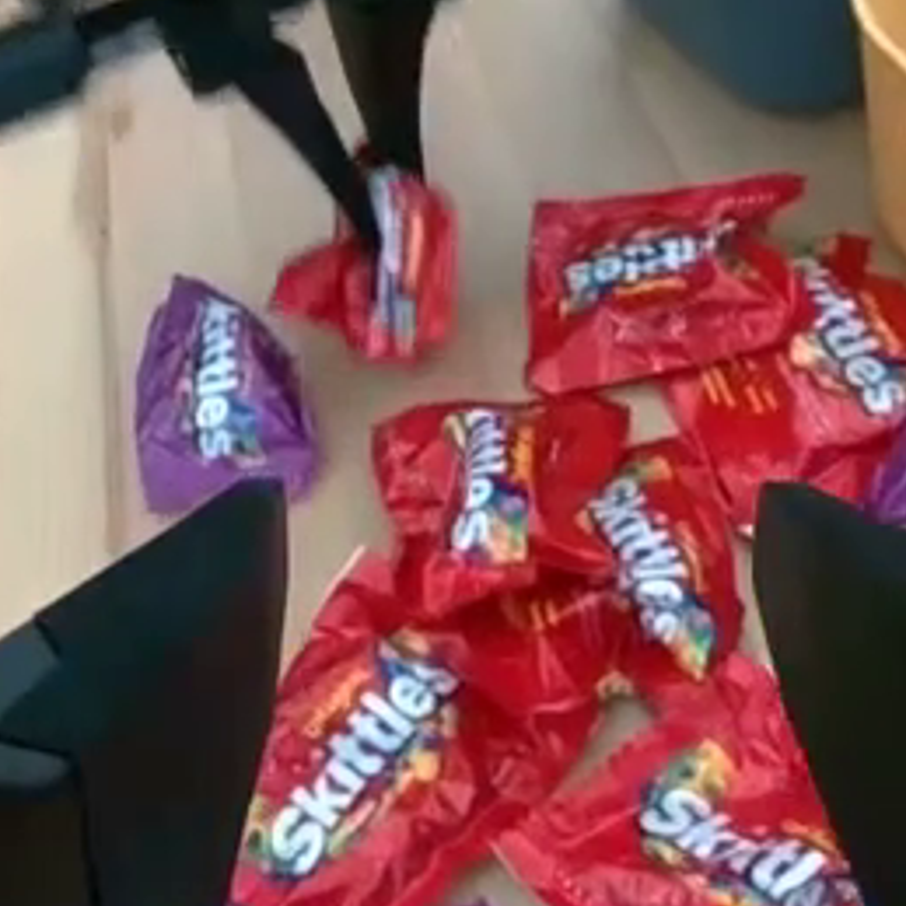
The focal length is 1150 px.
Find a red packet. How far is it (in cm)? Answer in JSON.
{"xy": [662, 274], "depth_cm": 31.6}
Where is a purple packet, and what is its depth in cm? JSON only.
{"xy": [225, 425], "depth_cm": 32.0}
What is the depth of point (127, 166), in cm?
41.7
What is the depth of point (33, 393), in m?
0.358
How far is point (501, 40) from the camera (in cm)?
42.0
